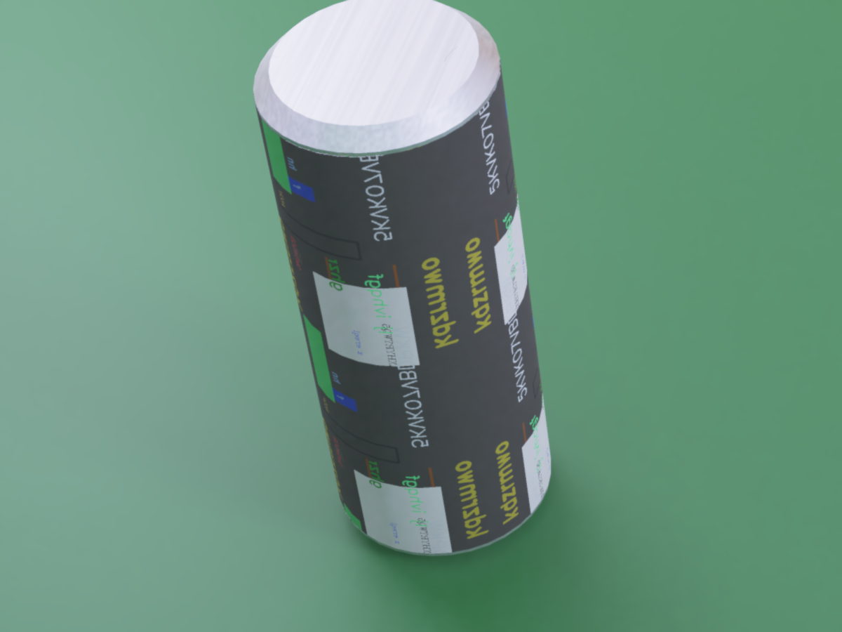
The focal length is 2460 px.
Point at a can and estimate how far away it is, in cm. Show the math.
Position in the image: (409, 269)
Edges: (295, 290), (525, 261)
Apparent size = sqrt((525 - 295)**2 + (290 - 261)**2) = 232 px
Physical size ~ 5.2 cm
Distance = focal length * physical size / apparent size = 2460 * 5.2 / 232 = 55.1 cm
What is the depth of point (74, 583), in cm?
60.4
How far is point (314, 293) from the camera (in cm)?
54.3
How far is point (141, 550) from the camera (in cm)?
60.9
